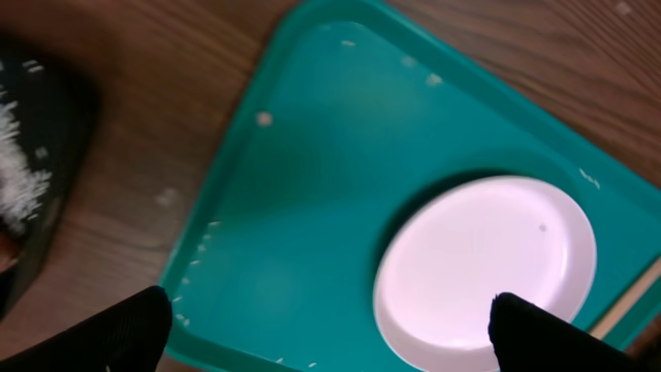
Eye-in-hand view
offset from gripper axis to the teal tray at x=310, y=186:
Left: 1.5 cm and down: 3.7 cm
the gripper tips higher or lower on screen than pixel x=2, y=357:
Higher
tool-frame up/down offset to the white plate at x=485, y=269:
Down: 11.8 cm
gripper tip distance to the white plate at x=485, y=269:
23.7 cm
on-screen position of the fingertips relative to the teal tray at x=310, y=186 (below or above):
Below
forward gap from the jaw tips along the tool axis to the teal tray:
15.2 cm
